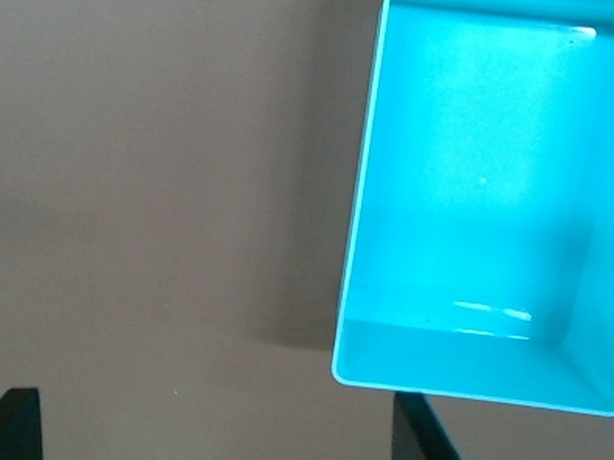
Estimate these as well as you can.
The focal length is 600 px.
For point (492, 459) versus point (296, 171), the deeper object is point (492, 459).
Point (495, 230) has a depth from the camera of 56.8 cm.
The z-distance from the camera to point (368, 360) is 52.5 cm.
Point (600, 253) is at a depth of 55.1 cm.
Point (557, 253) lies at roughly 57.5 cm from the camera.
The depth of point (407, 78) is 52.6 cm.
Straight-line distance, point (495, 230) to point (296, 171): 19.1 cm.
Going straight from point (600, 253) to point (368, 360) covers 22.8 cm.
